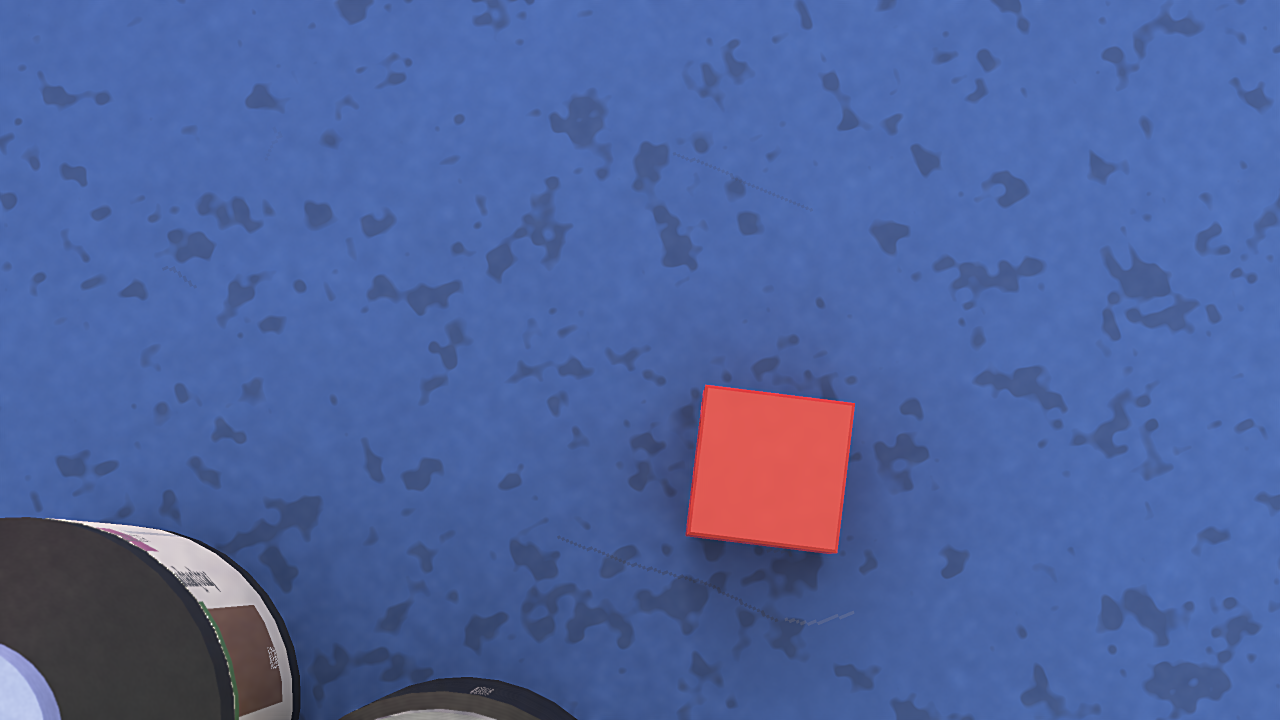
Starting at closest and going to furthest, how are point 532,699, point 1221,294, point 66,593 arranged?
point 66,593 → point 532,699 → point 1221,294

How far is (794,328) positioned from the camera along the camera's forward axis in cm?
62.2

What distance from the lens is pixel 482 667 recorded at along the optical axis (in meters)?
0.617

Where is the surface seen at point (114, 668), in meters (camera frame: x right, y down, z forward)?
(-0.082, 0.048, 0.483)

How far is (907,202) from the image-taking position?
0.623 meters

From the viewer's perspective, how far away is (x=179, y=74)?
24.62 inches

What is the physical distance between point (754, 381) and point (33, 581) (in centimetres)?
18.1

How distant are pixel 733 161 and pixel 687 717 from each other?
0.112 meters

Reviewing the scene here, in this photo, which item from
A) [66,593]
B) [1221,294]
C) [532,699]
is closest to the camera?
[66,593]

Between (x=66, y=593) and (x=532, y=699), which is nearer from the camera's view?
(x=66, y=593)

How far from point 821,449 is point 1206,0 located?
0.410 feet

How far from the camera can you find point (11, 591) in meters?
0.484

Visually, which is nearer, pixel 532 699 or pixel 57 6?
pixel 532 699

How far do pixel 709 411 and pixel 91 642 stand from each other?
15.1 cm

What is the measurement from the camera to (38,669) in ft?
1.546

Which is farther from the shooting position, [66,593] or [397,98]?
[397,98]

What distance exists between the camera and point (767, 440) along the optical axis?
1.940ft

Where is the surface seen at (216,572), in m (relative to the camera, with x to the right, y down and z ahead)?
(-0.078, 0.039, 0.572)

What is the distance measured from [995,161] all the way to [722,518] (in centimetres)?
9.6

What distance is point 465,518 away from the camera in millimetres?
619

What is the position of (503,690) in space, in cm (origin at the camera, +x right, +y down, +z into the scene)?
(-2.5, 6.2, 57.7)

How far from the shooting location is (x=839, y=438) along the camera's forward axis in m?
0.591
